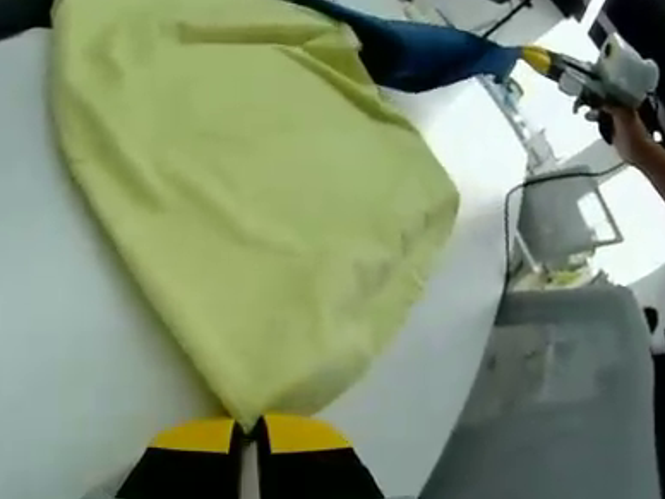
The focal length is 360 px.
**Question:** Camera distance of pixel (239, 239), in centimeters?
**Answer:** 15.5

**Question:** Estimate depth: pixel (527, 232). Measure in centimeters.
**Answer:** 110.2

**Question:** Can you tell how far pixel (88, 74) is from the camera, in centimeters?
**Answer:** 12.1

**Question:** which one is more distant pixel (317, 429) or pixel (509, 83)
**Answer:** pixel (509, 83)

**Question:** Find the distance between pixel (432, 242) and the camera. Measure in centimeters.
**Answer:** 27.7

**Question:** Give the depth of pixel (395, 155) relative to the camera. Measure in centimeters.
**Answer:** 29.6

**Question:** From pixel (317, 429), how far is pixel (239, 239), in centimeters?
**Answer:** 9.0

